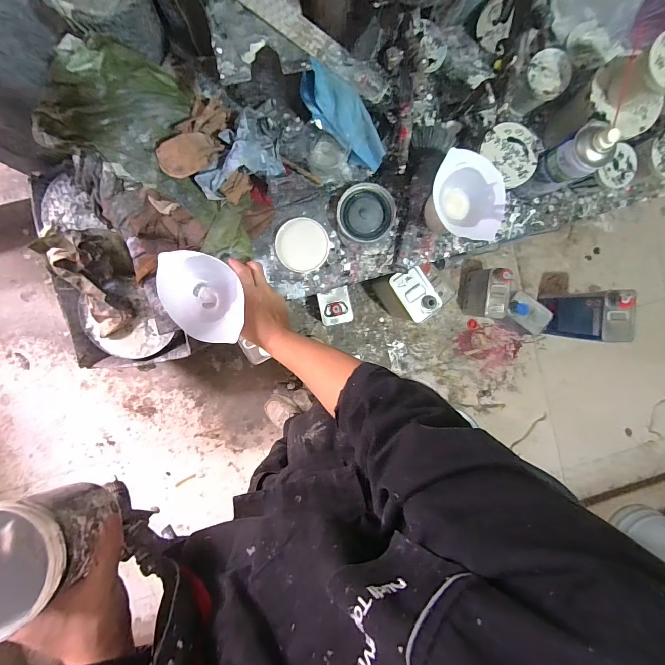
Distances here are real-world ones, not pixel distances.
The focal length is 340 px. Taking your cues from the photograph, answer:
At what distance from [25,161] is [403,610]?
117.0 cm

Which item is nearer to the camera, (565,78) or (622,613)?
(622,613)

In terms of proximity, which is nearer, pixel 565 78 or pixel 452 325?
pixel 565 78

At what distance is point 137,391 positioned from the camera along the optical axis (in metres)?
1.27

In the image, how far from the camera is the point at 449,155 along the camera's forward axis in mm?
473

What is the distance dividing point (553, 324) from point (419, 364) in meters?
0.48

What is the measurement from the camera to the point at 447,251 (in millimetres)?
621

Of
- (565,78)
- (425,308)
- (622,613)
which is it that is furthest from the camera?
(425,308)

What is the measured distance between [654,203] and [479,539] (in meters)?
1.61

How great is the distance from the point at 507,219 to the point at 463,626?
24.81 inches

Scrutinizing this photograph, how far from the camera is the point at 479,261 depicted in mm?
1280

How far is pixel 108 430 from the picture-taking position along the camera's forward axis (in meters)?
1.28

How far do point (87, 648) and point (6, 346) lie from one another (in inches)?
53.17

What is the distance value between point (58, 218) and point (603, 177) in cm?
119.6

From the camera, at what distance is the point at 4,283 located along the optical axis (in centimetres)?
121.0

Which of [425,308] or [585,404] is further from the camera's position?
[585,404]

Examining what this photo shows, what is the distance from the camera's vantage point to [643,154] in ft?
1.88

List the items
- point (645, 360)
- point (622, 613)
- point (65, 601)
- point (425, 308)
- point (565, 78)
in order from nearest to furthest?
1. point (622, 613)
2. point (65, 601)
3. point (565, 78)
4. point (425, 308)
5. point (645, 360)

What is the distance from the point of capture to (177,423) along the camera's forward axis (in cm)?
129.7

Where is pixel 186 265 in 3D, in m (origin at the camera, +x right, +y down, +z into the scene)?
(-0.206, -0.094, 0.479)

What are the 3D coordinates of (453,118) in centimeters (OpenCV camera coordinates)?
(20.8, -36.8, 58.1)

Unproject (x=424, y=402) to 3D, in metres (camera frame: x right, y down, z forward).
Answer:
(0.099, 0.075, 0.364)

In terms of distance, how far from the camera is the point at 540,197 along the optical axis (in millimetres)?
611
